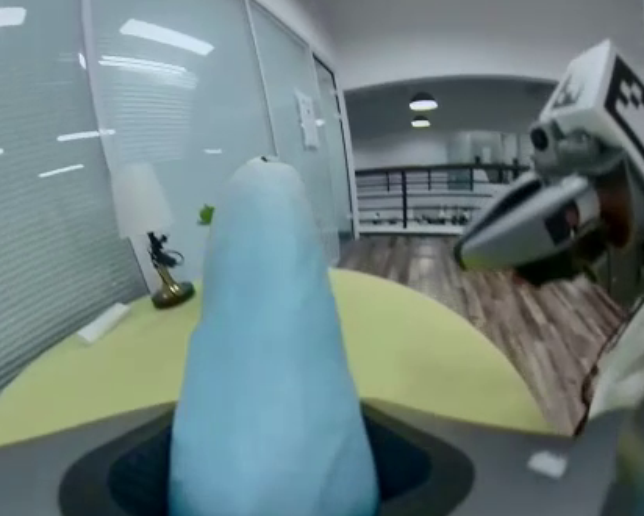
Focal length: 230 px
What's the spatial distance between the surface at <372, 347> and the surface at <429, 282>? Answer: 2.5 m
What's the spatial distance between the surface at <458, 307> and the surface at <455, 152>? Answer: 3.6 m
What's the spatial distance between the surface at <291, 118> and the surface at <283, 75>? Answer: 0.4 m
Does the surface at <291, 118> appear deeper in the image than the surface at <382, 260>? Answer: no
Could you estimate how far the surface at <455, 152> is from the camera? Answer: 4.3 m
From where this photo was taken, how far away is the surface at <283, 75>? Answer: 1.6 m
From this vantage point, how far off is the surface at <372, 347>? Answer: 0.4 m
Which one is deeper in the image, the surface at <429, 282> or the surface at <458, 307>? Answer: the surface at <429, 282>
